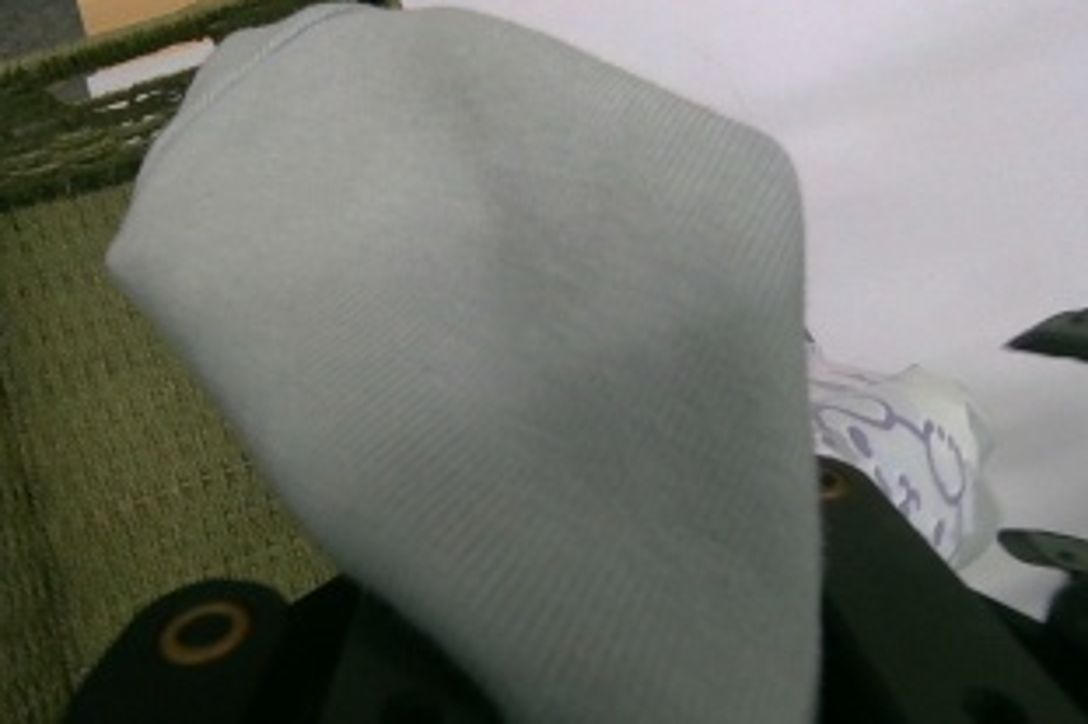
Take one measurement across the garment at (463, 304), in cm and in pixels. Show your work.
Physical size ≈ 6.3 cm
Opposite edges: (463, 12), (463, 666)
Apparent size = 666 − 12 = 654 px
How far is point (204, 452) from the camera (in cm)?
40.4
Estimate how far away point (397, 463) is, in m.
0.06
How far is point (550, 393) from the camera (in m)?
0.06
